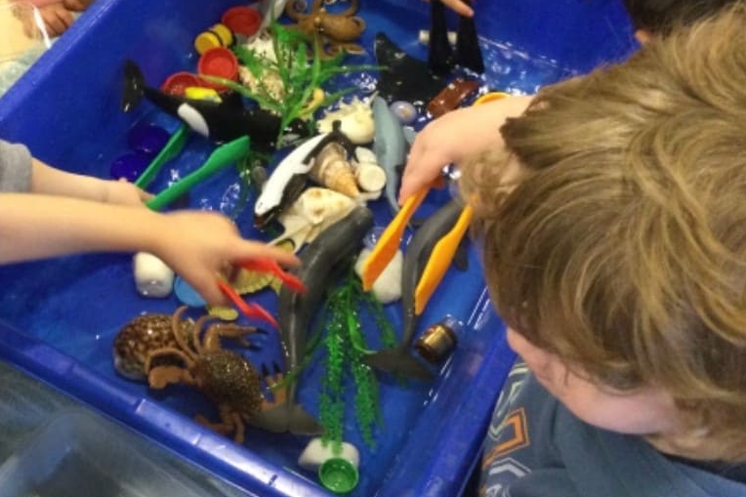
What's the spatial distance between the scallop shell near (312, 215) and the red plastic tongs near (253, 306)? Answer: 12.5cm
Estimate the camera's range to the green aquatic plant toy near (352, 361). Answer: 133.7cm
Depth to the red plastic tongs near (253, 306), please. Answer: 129.7cm
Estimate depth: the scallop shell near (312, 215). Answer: 138.8cm
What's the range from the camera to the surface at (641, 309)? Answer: 85.9cm
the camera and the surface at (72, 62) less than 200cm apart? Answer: yes
